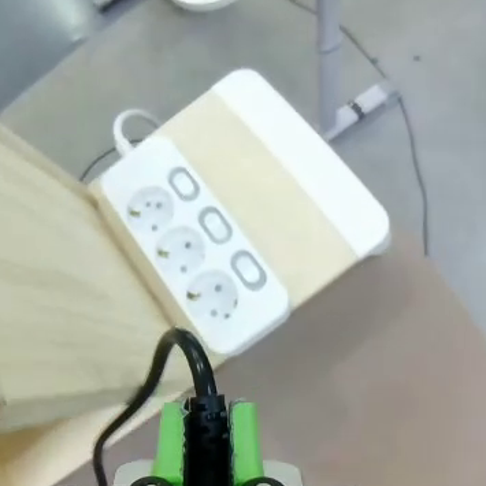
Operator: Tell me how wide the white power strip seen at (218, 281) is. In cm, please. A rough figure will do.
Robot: 7cm
